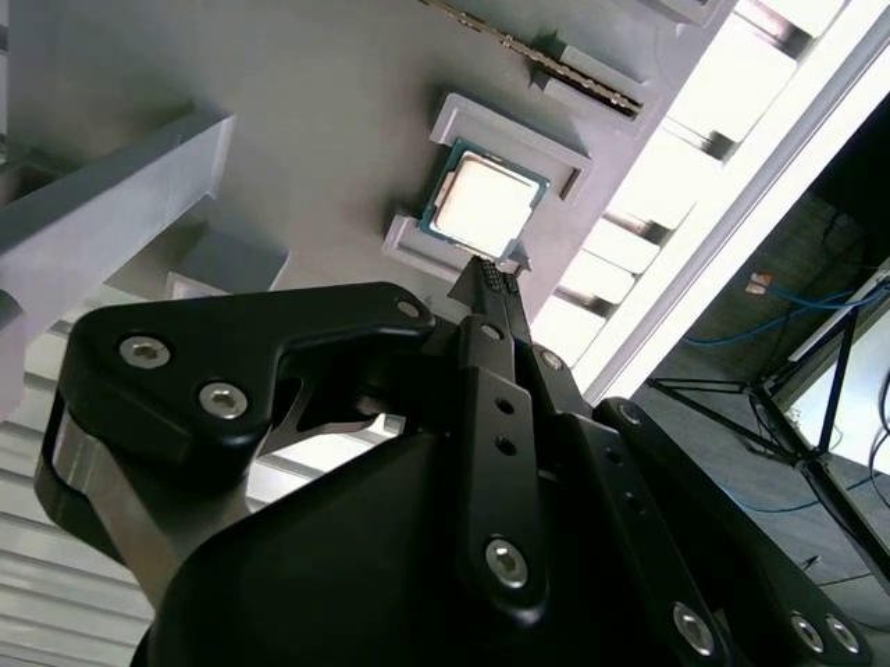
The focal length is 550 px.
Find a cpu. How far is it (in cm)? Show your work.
Location: (486, 204)
Opposite edges: (437, 182), (525, 224)
Span in the image = √((525 − 437)² + (224 − 182)²) = 98 px
Physical span ≈ 3.6 cm
Depth = focal length × physical span ÷ span in the image = 550 × 3.6 ÷ 98 = 20.2 cm
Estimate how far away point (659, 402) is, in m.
1.374
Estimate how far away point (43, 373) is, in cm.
27.1
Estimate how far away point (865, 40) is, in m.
0.190
